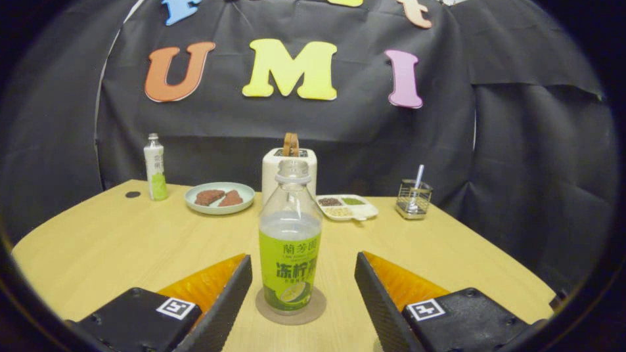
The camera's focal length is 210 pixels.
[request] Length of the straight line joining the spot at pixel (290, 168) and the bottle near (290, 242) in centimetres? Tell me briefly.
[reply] Approximately 7.3 centimeters.
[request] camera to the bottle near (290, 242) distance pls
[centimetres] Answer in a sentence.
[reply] I'd say 16.8 centimeters.
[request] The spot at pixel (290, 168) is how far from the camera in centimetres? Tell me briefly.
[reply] 18.6 centimeters from the camera.
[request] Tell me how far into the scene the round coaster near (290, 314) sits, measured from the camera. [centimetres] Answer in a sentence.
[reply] It's roughly 19.7 centimeters from the lens.
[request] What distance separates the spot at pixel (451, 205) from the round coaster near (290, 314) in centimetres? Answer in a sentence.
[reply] I get 91.2 centimeters.
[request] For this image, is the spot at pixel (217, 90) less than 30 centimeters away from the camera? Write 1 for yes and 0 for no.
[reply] 0
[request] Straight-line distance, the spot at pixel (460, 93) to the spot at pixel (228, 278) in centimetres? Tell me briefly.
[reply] Looks like 107.2 centimeters.
